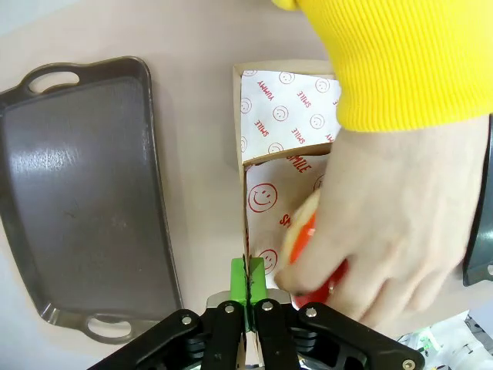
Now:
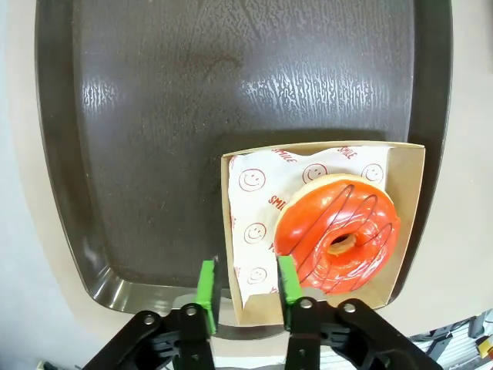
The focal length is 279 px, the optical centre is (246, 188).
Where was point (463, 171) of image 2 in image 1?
[219, 257]
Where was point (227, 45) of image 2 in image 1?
[66, 206]
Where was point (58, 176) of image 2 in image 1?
[17, 260]
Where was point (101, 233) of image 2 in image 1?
[41, 285]
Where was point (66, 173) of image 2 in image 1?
[20, 258]
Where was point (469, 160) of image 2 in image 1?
[223, 250]
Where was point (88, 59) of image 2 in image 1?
[19, 208]
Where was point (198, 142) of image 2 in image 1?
[67, 248]
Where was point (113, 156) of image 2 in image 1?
[38, 252]
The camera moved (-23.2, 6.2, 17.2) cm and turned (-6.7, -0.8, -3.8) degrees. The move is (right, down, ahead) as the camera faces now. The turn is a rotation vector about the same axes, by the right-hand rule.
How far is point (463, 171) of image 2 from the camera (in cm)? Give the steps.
In image 1: (219, 257)
Lens distortion: too large to triangulate
Depth by eye ≈ 19.9 cm
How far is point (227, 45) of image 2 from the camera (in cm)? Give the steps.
In image 1: (66, 206)
Lens distortion: too large to triangulate
Depth by eye ≈ 16.4 cm
